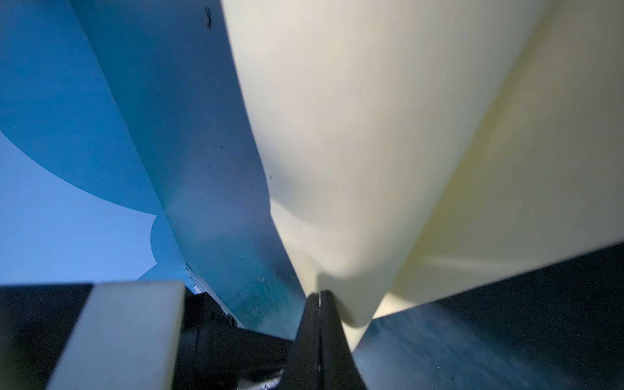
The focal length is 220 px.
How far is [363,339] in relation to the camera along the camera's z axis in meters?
0.122

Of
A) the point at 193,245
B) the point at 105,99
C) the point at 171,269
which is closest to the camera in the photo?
the point at 193,245

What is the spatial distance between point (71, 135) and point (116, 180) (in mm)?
124

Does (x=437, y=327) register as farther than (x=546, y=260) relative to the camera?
Yes

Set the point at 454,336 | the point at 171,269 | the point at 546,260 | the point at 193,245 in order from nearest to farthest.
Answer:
the point at 546,260 < the point at 454,336 < the point at 193,245 < the point at 171,269

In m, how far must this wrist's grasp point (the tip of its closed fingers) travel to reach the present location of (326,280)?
0.015

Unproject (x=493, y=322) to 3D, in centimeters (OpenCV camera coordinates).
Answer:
(5.7, 4.2, 6.8)

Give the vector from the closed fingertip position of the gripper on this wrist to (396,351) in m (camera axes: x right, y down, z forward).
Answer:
(0.042, 0.028, 0.012)

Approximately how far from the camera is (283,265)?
163 millimetres

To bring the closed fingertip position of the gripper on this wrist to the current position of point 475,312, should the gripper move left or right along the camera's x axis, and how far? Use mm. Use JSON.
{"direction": "right", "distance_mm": 54}

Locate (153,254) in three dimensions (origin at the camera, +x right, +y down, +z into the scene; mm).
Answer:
(-448, 195, 615)

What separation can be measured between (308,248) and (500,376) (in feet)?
0.275

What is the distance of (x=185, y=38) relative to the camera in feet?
0.454

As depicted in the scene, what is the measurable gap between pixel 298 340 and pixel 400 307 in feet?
0.157

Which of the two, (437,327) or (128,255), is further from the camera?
(128,255)

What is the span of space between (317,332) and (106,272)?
0.730 metres

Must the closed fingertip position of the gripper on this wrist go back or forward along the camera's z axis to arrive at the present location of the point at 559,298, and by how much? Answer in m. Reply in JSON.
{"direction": "back", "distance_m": 0.039}

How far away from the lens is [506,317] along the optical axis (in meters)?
0.065

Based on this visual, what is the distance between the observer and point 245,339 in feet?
0.355

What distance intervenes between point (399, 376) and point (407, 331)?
0.115ft

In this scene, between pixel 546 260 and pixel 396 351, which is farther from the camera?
pixel 396 351

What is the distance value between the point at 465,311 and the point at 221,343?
0.105 metres

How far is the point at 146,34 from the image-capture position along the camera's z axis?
0.195 meters

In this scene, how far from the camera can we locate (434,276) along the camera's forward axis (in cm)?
7.7

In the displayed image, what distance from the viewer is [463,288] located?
0.071 meters

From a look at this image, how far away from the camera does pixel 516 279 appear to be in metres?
0.060

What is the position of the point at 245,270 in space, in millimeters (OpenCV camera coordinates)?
(-72, 90, 234)
